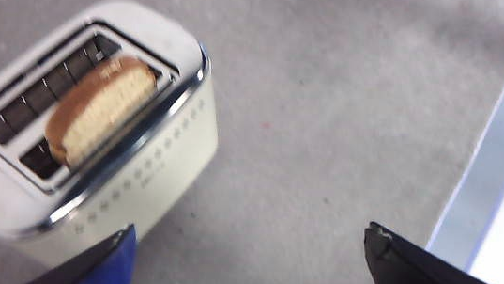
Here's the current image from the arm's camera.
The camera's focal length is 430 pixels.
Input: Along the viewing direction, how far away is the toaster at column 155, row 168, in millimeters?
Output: 414
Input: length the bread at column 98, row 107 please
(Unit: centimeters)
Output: 10.1
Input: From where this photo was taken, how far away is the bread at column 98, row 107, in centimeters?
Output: 33.0
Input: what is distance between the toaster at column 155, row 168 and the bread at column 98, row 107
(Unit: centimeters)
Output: 10.1
